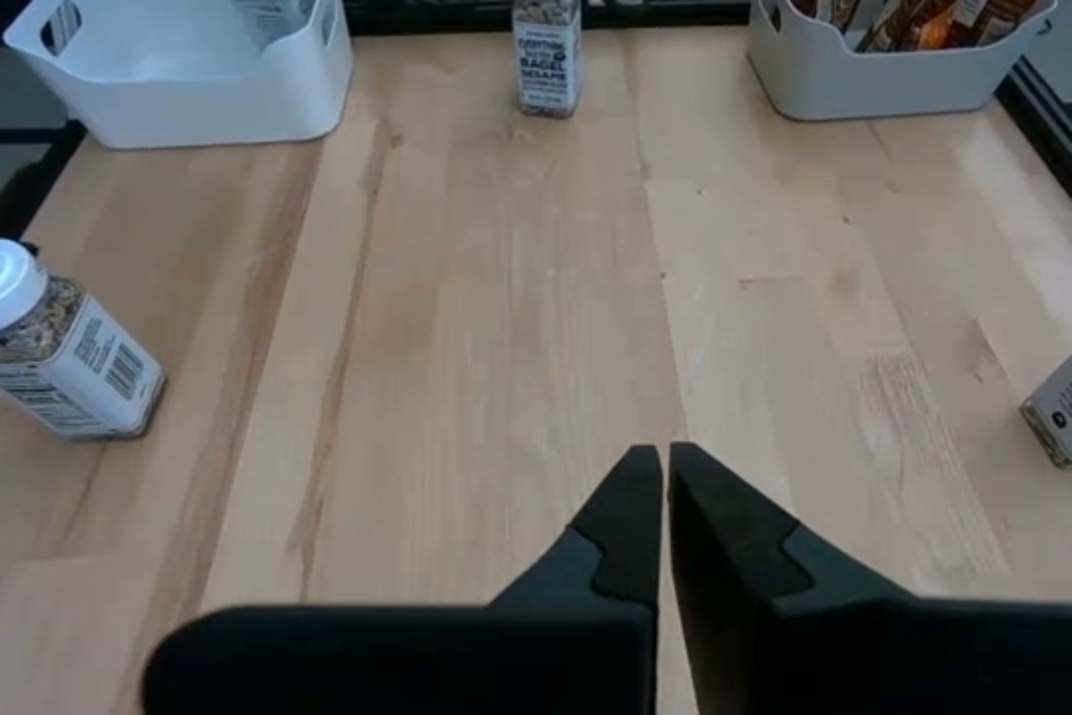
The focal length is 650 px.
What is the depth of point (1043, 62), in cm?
212.5
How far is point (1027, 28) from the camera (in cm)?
45.9
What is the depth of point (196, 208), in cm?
43.7
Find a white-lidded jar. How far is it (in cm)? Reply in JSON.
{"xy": [42, 344], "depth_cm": 27.3}
